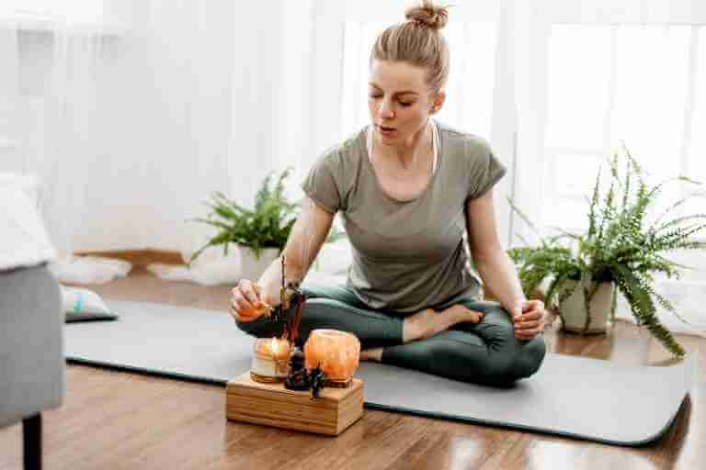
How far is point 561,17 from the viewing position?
133 inches

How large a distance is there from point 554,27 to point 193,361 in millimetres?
1625

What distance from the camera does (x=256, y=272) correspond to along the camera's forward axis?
354 cm

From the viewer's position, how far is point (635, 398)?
7.97 ft

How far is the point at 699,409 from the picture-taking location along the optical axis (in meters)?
2.39

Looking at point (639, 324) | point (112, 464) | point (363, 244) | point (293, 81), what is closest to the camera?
point (112, 464)

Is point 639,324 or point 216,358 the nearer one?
point 216,358

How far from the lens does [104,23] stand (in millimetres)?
3816

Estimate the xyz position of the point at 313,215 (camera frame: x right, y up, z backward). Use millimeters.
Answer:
(-90, 45, -2473)

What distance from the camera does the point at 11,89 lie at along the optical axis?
355cm

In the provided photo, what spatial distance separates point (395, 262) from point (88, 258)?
165 cm

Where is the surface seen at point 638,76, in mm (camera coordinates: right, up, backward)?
(861, 478, -3250)

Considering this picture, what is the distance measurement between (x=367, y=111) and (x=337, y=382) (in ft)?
5.81

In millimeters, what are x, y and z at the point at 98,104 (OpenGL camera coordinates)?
(-915, 472, -3881)

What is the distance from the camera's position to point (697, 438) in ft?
7.16

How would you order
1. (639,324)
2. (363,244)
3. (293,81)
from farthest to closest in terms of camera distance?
(293,81) > (639,324) > (363,244)

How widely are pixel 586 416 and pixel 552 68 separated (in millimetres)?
1485

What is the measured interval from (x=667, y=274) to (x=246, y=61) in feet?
5.33

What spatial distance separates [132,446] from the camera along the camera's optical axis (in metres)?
1.97

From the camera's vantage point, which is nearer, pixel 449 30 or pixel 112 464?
pixel 112 464

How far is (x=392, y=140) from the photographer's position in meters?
2.35

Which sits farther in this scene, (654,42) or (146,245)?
(146,245)

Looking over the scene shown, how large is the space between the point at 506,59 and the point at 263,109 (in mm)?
884
